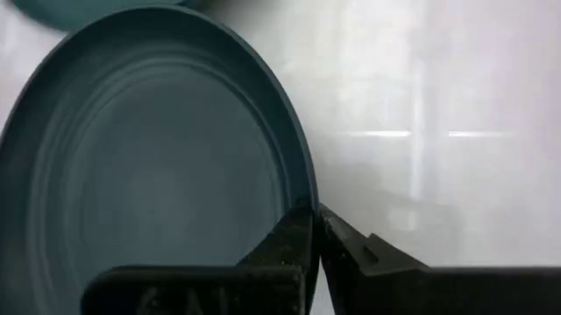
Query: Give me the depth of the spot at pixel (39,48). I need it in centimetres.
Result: I'd say 23.9 centimetres.
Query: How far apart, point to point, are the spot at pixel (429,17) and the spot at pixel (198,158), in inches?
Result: Straight line: 5.8 inches.
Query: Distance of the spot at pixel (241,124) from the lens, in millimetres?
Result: 131 millimetres, roughly.
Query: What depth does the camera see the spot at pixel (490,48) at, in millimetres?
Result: Close to 144 millimetres.
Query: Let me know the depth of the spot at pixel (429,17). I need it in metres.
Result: About 0.157 metres from the camera.
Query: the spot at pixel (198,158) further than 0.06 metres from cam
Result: Yes
